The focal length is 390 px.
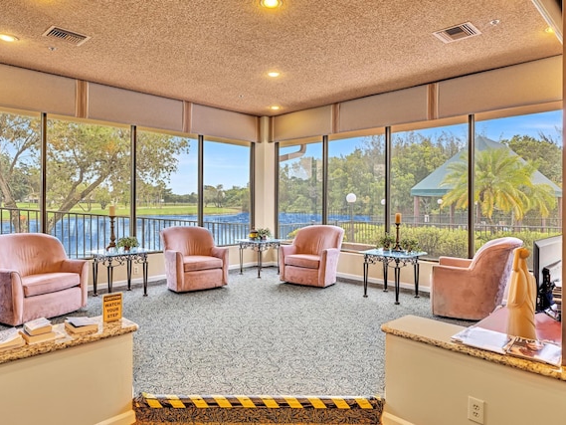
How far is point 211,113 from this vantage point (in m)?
6.48

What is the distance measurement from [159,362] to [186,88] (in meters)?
3.79

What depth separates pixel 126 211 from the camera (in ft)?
18.9

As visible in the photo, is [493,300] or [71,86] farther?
[71,86]

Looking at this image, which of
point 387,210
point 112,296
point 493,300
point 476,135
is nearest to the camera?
point 112,296

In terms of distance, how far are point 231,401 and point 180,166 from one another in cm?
469

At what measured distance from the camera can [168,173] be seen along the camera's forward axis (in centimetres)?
625

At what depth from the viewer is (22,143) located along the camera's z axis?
4.90 metres

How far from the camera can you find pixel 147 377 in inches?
103

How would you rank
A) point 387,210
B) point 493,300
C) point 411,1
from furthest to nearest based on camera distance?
point 387,210
point 493,300
point 411,1

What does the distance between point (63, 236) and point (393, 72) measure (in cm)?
492

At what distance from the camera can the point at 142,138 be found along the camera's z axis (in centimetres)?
591

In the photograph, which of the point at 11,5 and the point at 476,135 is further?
the point at 476,135

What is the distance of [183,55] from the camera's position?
13.5 feet

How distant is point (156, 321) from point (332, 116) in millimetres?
4114

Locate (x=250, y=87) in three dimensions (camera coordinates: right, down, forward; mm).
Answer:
(-452, -1729, 5330)

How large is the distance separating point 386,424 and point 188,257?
389 cm

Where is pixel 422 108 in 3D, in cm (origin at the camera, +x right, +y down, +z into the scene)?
(186, -138, 515)

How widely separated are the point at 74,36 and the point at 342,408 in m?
3.89

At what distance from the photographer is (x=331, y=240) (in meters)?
5.84

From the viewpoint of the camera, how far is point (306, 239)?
6.08 metres

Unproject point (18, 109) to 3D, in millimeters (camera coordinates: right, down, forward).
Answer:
(-3178, -1231, 4653)

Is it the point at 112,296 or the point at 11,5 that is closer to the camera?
the point at 112,296
